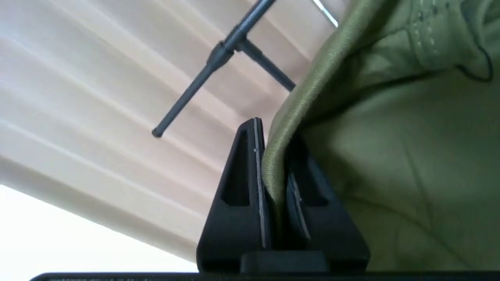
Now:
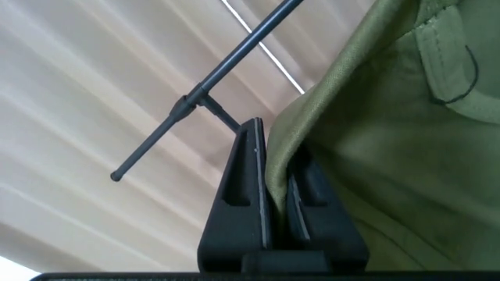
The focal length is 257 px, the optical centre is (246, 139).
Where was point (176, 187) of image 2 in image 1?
[213, 144]
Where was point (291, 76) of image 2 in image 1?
[331, 14]
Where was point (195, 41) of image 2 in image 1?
out of view
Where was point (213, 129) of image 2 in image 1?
[247, 81]
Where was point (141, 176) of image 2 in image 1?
[178, 133]
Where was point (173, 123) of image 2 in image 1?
[210, 73]
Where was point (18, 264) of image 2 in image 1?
[81, 215]
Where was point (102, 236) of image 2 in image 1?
[148, 192]
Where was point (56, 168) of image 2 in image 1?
[100, 130]
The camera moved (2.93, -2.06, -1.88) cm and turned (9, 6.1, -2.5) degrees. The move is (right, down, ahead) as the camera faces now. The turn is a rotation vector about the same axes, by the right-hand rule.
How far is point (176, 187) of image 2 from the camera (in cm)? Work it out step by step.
In image 1: (213, 144)
Lens distortion: small
Corrected for the turn = (213, 144) rotated by (-9, -6.1, 2.5) degrees = (183, 183)
Disparity in x = 183 - 176 = 7 px, too small to triangulate
Estimated depth: about 96.2 cm
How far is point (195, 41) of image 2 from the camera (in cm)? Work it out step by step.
In image 1: out of view, so can't triangulate
Estimated depth: about 68.6 cm
